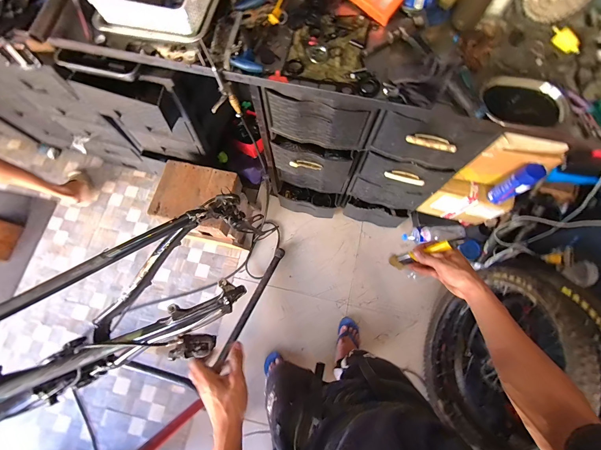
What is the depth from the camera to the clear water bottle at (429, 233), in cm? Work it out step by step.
Edges: (401, 237), (465, 230)
Physical size across the view ≈ 33.3 cm
Size in pixels = √((465 − 401)² + (237 − 230)²) = 64 px
Focal length ≈ 280 px
Depth = focal length × physical size / size in pixels = 280 × 33.3 / 64 = 145.7 cm
